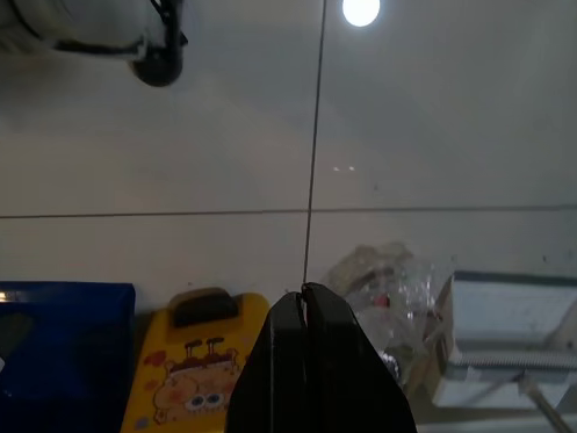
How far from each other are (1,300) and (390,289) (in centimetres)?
60.2

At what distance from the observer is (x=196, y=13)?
54.2 cm

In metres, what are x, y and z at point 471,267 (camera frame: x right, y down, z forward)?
(0.283, 0.079, 0.739)

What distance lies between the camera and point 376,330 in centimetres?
77.8

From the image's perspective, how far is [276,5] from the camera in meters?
0.55

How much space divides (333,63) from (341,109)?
5.9 cm

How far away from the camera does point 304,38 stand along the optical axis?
0.57 m

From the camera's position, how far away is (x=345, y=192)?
67.1cm

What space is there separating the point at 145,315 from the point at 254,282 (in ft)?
0.58

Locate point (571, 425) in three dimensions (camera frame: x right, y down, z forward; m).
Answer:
(0.475, 0.351, 0.807)

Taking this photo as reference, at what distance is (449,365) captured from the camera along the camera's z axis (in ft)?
2.43

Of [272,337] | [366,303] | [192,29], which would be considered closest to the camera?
[272,337]

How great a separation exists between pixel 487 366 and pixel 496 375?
3.1 cm

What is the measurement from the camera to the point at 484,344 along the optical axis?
781mm

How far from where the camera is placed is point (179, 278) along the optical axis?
71.7 centimetres

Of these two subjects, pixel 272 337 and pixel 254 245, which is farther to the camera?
pixel 254 245
